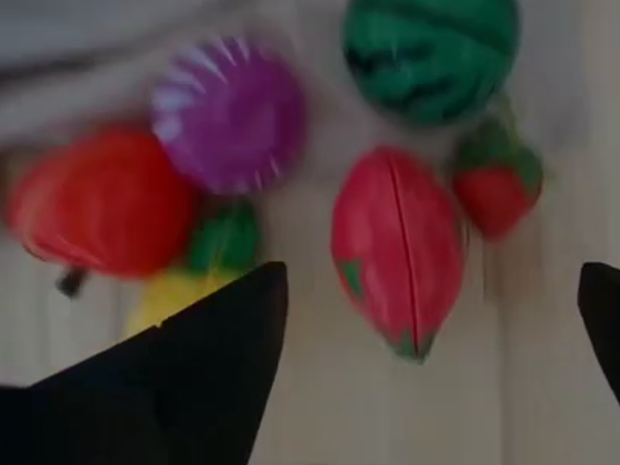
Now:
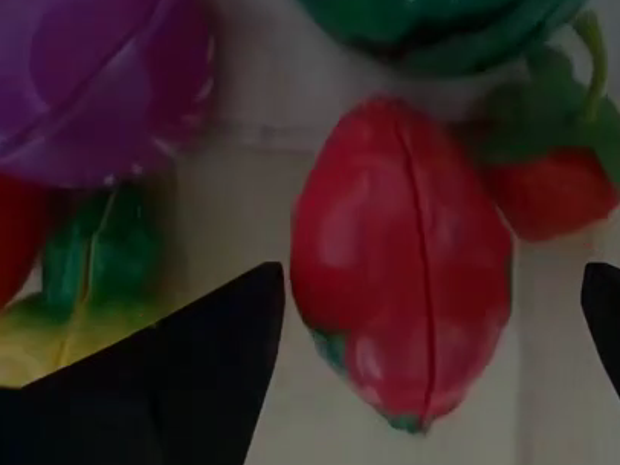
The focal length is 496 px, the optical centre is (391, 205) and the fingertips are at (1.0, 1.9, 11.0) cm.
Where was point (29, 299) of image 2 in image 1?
[181, 264]
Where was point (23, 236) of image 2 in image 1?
[183, 225]
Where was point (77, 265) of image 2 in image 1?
[213, 243]
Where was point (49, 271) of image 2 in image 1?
[196, 246]
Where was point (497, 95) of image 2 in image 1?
[465, 143]
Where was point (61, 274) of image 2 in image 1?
[203, 248]
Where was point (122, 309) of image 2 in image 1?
[237, 271]
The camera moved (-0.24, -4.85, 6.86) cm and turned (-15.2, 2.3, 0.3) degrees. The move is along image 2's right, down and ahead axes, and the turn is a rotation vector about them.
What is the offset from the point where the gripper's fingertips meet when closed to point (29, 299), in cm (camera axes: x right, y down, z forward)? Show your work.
In image 1: (181, 264)
Lens distortion: small
With the camera's turn undone = (181, 264) rotated by (15.2, -2.3, -0.3) degrees = (156, 133)
Shift in y = 133 - 299 = -166 px
Pixels from centre = 133 - 205 = -72 px
Depth = (focal length × move down - pixels from centre × move ahead) / shift = (496 × (-4.85) - (-72) × 6.86) / (-166) = (-2405.6 - (-493.92)) / (-166) = -1911.68 / (-166) = 11.5 cm
Right of the camera = (x - centre x) × depth / focal length = (29 - 391) × 11.5 / 496 = -8.4 cm
Down from the camera = (y - centre y) × depth / focal length = (299 - 205) × 11.5 / 496 = 2.2 cm
Offset = (right, down, depth) - fingertips = (-8.4, 2.2, 11.5) - (1.0, 1.9, 11.0) = (-9.4, 0.3, 0.5) cm
Would closing now pinch that exact spot? no
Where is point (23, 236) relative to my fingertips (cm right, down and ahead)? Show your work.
In image 1: (183, 225)
Lens distortion: small
With the camera's turn undone = (183, 225) rotated by (15.2, -2.3, -0.3) degrees = (153, 92)
Shift in y = 92 - 236 = -144 px
Pixels from centre = 92 - 205 = -113 px
Depth = (focal length × move down - pixels from centre × move ahead) / shift = (496 × (-4.85) - (-113) × 6.86) / (-144) = (-2405.6 - (-775.18)) / (-144) = -1630.42 / (-144) = 11.3 cm
Right of the camera = (x - centre x) × depth / focal length = (23 - 391) × 11.3 / 496 = -8.4 cm
Down from the camera = (y - centre y) × depth / focal length = (236 - 205) × 11.3 / 496 = 0.7 cm
Offset = (right, down, depth) - fingertips = (-8.4, 0.7, 11.3) - (1.0, 1.9, 11.0) = (-9.4, -1.2, 0.3) cm
Would closing now pinch that exact spot? no
